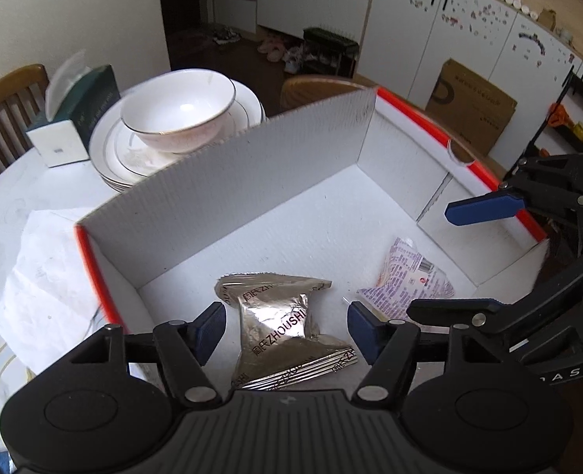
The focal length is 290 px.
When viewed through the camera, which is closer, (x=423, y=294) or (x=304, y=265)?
(x=423, y=294)

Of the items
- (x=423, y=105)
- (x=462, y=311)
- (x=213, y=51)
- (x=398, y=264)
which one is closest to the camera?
(x=462, y=311)

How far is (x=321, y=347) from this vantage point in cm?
19.7

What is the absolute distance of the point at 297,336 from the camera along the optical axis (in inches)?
7.64

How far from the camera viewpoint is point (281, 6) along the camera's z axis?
5.567ft

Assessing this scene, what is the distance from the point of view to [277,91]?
1707 mm

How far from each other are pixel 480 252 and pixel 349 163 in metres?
0.174

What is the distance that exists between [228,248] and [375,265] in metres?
0.139

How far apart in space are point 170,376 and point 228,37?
2.716 m

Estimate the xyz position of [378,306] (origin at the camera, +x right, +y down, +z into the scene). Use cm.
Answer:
(6.5, 5.2, 21.0)

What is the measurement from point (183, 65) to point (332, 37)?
112.6 cm

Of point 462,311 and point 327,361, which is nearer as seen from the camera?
point 462,311

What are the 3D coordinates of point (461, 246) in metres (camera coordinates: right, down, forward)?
(0.170, 0.009, 0.259)

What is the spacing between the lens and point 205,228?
244mm

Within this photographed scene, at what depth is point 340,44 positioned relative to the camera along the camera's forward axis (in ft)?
5.038

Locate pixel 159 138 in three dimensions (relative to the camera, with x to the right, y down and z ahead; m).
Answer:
(-0.115, -0.086, 0.228)

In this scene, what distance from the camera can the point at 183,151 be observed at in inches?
10.25

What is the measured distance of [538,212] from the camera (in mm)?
131

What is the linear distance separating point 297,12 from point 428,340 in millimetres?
2286

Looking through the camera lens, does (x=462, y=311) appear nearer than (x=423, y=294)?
Yes

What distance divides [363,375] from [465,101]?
1557 millimetres

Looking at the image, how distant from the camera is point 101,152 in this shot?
0.263 metres

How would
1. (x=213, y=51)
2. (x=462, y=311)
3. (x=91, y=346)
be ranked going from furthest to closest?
(x=213, y=51) > (x=462, y=311) > (x=91, y=346)
